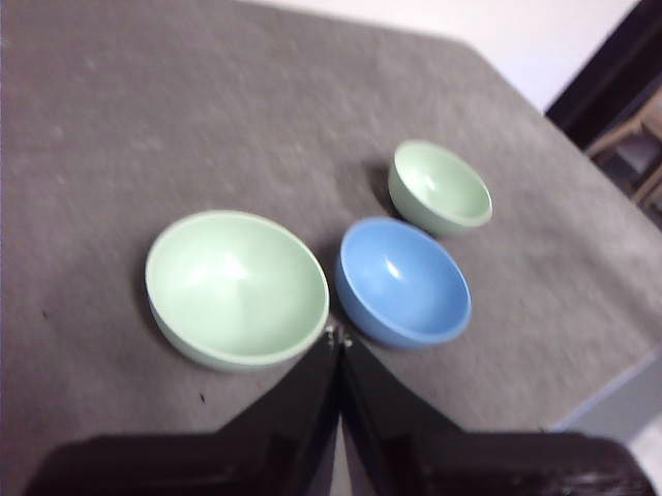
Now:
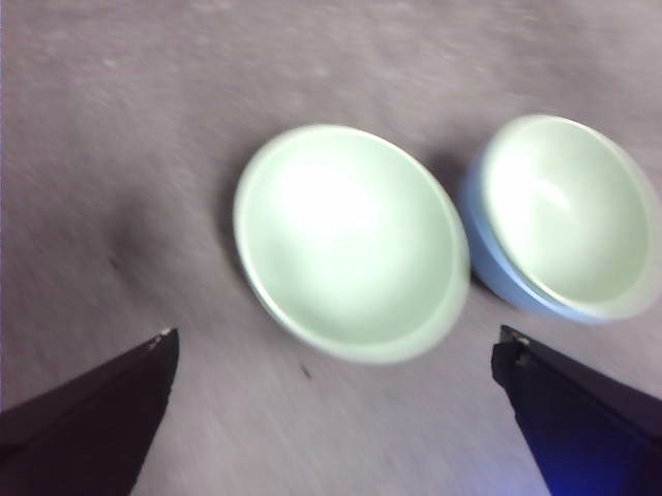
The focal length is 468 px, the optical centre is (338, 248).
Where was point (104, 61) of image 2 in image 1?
[57, 179]
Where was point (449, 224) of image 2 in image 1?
[319, 278]
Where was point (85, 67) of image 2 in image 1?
[41, 182]
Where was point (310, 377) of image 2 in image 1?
[205, 402]
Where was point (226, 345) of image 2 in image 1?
[133, 377]
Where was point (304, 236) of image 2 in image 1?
[207, 295]
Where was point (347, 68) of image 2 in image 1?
[250, 186]
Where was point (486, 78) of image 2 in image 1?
[363, 194]
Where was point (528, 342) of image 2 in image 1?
on the gripper
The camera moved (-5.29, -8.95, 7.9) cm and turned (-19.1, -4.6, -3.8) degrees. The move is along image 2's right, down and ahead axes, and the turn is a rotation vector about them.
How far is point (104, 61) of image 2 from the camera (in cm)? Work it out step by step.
In image 1: (57, 179)
Lens distortion: small
With the camera's turn undone = (57, 179) rotated by (19.1, 4.6, 3.8) degrees = (87, -8)
Parallax in y = -8 - 61 = -69 px
Pixels from centre = -8 - 248 = -256 px
Depth = (focal length × move down - pixels from centre × move ahead) / parallax = (468 × (-8.95) - (-256) × 7.9) / (-69) = (-4188.6 - (-2022.4)) / (-69) = -2166.2 / (-69) = 31.4 cm
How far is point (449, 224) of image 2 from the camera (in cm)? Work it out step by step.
In image 1: (319, 278)
Lens distortion: small
With the camera's turn undone = (319, 278) rotated by (19.1, 4.6, 3.8) degrees = (360, 119)
Parallax in y = 119 - 224 = -105 px
Pixels from centre = 119 - 248 = -129 px
Depth = (focal length × move down - pixels from centre × move ahead) / parallax = (468 × (-8.95) - (-129) × 7.9) / (-105) = (-4188.6 - (-1019.1)) / (-105) = -3169.5 / (-105) = 30.2 cm
